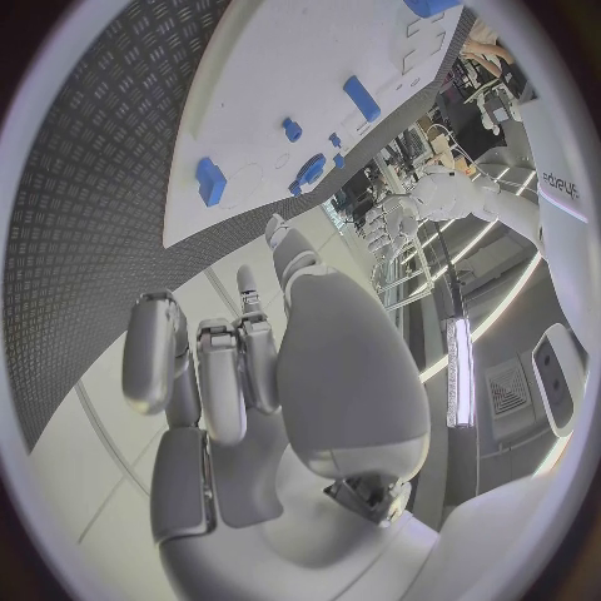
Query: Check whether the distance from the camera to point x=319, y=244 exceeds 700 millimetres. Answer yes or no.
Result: Yes.
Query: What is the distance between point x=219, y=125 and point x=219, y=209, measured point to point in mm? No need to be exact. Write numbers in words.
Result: One hundred twenty-three millimetres.
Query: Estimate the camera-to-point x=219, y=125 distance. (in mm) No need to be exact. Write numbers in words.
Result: Seventy-four millimetres.
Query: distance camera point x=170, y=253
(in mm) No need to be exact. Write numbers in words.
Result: One hundred seventy-five millimetres.
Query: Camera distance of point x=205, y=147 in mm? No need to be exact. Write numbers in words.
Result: Ninety-three millimetres.
